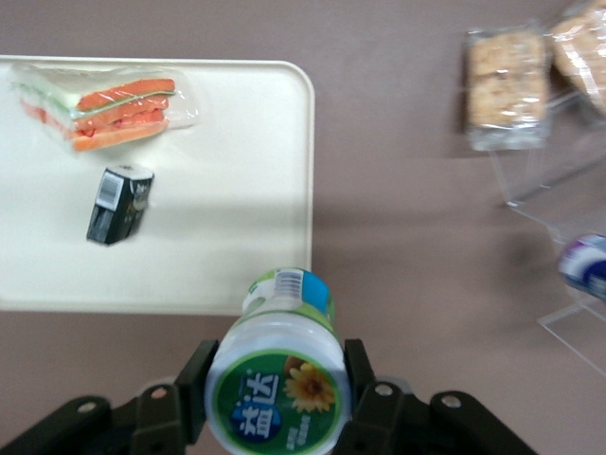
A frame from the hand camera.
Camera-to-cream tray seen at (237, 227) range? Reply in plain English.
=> 39.8 cm, roughly.
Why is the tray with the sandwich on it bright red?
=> The tray isn't red; it's a creamy white.
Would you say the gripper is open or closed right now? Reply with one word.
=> Closed
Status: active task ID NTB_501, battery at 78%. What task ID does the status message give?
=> NTB_501
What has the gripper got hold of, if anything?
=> It's holding a white plastic bottle with a green label showing a yellow flower.
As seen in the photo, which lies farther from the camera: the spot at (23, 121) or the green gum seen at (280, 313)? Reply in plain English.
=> That would be the spot at (23, 121).
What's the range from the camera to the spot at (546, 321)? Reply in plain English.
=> 42.7 cm, roughly.
